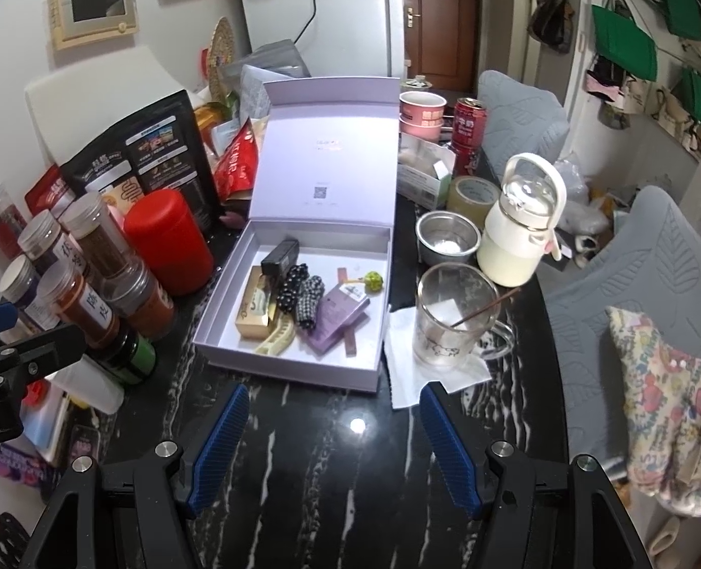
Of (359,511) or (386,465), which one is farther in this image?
(386,465)

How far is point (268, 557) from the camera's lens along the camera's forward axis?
227 mm

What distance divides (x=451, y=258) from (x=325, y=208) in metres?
0.193

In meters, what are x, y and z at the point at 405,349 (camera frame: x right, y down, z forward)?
(0.068, 0.080, 0.379)

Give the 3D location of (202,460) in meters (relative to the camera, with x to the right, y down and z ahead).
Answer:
(-0.040, 0.048, 0.068)

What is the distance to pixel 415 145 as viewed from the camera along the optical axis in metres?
0.513

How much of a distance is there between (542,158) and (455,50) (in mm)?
3668

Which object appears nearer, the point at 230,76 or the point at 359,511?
the point at 359,511

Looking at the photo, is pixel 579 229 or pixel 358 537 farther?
pixel 579 229

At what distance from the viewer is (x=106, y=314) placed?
0.300m

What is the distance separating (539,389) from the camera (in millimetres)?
334

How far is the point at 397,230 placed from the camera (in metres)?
0.517

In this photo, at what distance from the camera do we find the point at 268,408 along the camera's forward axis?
33.9 cm

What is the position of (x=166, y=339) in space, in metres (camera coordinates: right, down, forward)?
(-0.273, 0.079, 0.402)

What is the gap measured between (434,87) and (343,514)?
406.2cm

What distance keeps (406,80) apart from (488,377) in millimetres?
759

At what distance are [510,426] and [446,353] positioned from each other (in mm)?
129

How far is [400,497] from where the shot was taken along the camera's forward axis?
0.270m

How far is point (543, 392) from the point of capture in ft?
1.088

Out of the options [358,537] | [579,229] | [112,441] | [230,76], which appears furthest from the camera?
[579,229]

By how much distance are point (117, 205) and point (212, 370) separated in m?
0.301

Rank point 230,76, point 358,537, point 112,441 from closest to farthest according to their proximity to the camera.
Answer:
point 358,537 → point 112,441 → point 230,76

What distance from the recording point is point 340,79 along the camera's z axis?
41.8 cm
